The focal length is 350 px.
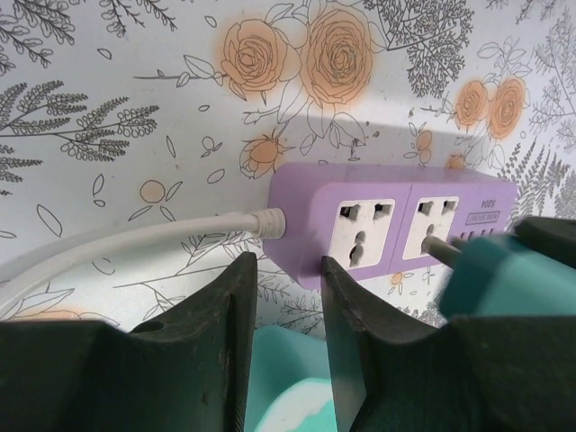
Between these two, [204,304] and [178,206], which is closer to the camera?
[204,304]

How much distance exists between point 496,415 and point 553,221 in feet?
0.28

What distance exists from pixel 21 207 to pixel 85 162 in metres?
0.03

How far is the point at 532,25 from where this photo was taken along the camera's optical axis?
8.60 inches

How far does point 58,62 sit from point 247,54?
0.06 m

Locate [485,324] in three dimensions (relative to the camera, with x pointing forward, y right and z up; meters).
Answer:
(0.034, 0.019, -0.010)

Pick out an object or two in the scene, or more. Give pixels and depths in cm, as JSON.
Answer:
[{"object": "socket", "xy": [433, 229], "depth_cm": 18.5}]

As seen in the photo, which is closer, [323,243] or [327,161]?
[323,243]

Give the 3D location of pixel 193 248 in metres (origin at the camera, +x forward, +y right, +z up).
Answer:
(0.152, -0.039, -0.014)

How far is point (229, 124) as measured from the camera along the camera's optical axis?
0.14m

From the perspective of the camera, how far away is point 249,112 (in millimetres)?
143

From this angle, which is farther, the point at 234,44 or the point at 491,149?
the point at 491,149

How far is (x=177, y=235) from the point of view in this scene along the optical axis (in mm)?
145

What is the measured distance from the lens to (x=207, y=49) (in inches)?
5.00

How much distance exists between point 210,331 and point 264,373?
3.09 inches

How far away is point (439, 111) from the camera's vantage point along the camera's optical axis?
0.20 metres

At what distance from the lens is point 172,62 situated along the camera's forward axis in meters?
0.12

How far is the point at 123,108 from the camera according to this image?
0.12 meters
